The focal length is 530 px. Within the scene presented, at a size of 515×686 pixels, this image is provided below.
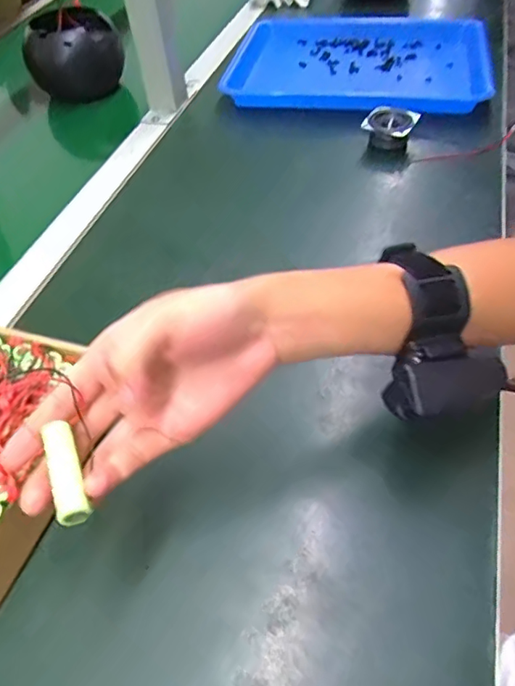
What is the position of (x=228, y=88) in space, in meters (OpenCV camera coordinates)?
(-0.036, -0.324, 0.669)

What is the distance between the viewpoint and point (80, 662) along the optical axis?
0.981 ft

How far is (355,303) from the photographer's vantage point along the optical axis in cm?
29.3

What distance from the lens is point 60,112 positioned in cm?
74.2

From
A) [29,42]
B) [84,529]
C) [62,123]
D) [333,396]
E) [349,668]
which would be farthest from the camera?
[62,123]

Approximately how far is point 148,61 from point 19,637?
2.009ft

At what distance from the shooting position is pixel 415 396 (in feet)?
0.941

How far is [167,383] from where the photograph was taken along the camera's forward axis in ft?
0.914

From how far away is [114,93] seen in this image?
762 mm

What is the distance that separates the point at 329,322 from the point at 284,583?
6.08 inches

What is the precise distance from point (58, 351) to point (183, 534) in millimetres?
150

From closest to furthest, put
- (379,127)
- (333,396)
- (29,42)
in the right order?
(333,396), (379,127), (29,42)

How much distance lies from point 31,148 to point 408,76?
2.619 ft

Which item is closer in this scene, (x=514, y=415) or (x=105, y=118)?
(x=105, y=118)

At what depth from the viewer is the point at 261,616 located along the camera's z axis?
29.8 centimetres

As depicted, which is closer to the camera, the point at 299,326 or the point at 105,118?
the point at 299,326

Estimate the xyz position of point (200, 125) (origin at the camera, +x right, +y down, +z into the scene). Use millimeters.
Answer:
(-78, -298, 721)

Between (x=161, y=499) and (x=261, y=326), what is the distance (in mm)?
146

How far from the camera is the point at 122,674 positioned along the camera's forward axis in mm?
298

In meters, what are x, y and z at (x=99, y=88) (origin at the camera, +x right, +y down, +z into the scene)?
(-0.220, -0.354, 0.733)

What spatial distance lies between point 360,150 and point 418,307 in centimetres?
36.6

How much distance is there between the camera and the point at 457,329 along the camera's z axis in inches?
12.09

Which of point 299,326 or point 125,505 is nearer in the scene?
point 299,326
